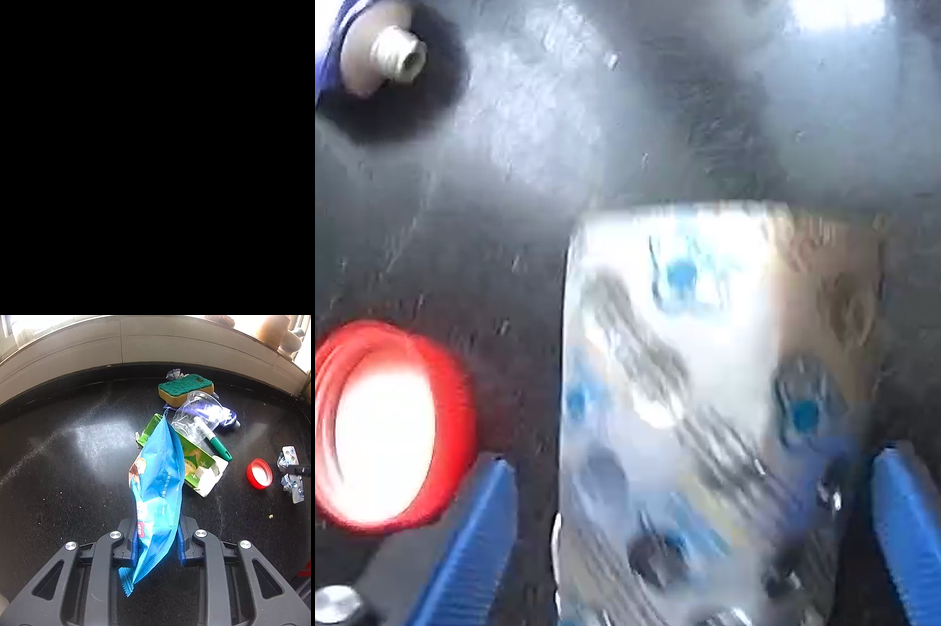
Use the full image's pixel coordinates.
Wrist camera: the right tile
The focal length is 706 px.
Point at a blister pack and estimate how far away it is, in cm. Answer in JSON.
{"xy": [713, 514], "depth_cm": 9.5}
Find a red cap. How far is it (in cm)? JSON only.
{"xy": [385, 421], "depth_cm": 16.4}
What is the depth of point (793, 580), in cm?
9.7
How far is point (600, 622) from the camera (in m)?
0.102
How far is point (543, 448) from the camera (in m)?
0.159
